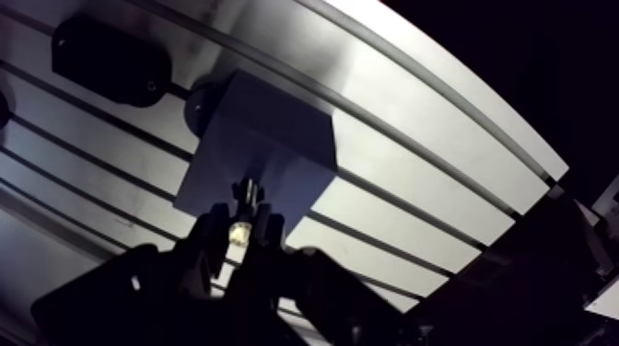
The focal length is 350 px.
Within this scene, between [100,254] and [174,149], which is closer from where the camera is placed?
[174,149]

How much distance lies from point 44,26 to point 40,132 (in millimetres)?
104

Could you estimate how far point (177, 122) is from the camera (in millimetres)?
253

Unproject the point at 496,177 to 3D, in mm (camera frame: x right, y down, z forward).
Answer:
(167, -5, 277)

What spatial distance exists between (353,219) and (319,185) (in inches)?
4.65

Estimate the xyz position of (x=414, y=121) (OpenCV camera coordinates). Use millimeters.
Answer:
(80, -45, 249)

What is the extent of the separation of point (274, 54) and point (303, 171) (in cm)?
8.5

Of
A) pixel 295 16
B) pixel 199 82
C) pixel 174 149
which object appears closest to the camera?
pixel 295 16

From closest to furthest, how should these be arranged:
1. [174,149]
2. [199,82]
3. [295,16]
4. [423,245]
[295,16], [199,82], [174,149], [423,245]

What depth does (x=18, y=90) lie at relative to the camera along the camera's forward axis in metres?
0.228

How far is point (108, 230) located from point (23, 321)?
42.1 centimetres

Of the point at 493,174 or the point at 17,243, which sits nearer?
the point at 493,174

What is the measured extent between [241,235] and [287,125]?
70 millimetres

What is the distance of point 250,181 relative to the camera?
0.197 meters

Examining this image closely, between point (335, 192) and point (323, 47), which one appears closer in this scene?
point (323, 47)

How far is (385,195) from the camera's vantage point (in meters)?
0.300

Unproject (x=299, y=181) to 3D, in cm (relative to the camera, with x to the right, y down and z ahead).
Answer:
(-0.3, 0.0, 19.8)

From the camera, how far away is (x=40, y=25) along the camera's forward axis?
0.658 feet

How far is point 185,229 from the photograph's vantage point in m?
0.319

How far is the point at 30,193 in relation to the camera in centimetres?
29.9

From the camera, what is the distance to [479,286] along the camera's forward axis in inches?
76.56

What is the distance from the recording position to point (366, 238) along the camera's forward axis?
0.329 metres

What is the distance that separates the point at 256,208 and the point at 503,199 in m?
0.241
